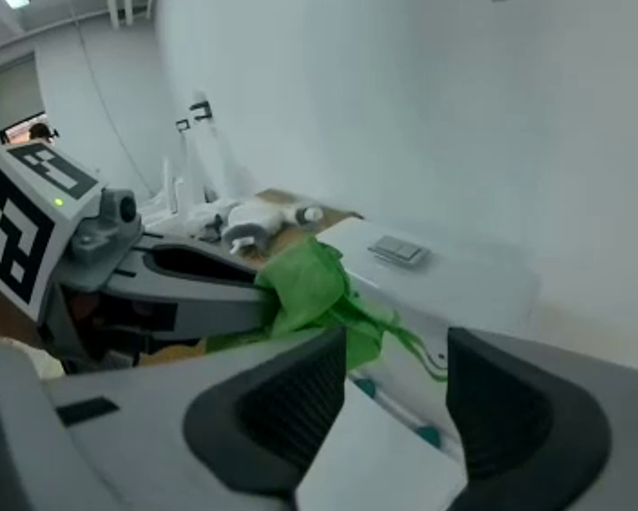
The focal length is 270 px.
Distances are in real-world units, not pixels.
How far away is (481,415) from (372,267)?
30.5 cm

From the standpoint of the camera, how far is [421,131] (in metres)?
0.402

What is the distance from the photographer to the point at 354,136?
557mm

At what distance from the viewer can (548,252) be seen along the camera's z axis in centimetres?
32.0

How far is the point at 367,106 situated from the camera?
0.478 metres

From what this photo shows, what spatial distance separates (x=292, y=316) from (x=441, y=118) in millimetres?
370

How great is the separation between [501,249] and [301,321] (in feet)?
1.253

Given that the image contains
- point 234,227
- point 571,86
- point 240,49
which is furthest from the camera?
point 240,49

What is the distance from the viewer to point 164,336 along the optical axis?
16.2cm

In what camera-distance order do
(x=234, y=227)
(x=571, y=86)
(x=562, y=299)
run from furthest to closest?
(x=234, y=227) → (x=562, y=299) → (x=571, y=86)

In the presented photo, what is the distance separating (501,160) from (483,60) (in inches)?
5.71

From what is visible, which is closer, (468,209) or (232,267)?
(232,267)

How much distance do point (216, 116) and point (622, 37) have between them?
173.2cm

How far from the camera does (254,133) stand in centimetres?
105.5

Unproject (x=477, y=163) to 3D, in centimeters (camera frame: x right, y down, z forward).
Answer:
(23.6, -13.3, 34.7)

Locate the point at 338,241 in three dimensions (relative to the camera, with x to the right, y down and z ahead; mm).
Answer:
(32, -23, 474)

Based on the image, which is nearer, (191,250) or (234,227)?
(191,250)

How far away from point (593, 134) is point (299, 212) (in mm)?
659

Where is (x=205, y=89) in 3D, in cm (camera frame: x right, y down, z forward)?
(-72.8, -93.7, 145.2)

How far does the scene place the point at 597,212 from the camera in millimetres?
230

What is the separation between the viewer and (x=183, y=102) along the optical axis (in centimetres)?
220.5

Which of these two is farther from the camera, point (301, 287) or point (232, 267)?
point (232, 267)

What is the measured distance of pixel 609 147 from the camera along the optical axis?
0.591ft
